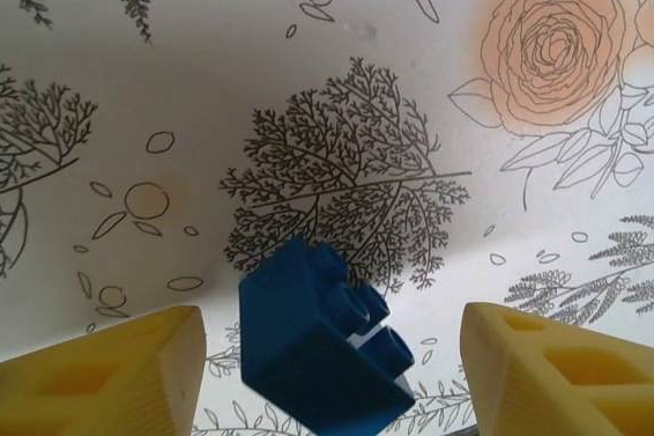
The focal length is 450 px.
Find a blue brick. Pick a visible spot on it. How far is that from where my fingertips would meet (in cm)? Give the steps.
Where the fingertips would meet: at (333, 324), depth ≈ 9.4 cm
Blue brick: at (319, 357), depth ≈ 8.1 cm
Forward = object depth - fingertip depth = 8.1 - 9.4 = -1.3 cm
Right of the fingertips ≈ -0.3 cm
Down from the fingertips ≈ 0.1 cm
Straight-line distance = sqrt(forward^2 + right^2 + down^2) = sqrt((-1.3)^2 + (-0.3)^2 + 0.1^2) = 1.3 cm
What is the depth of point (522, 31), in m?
0.101
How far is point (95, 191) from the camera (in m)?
0.095
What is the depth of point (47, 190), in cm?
9.3
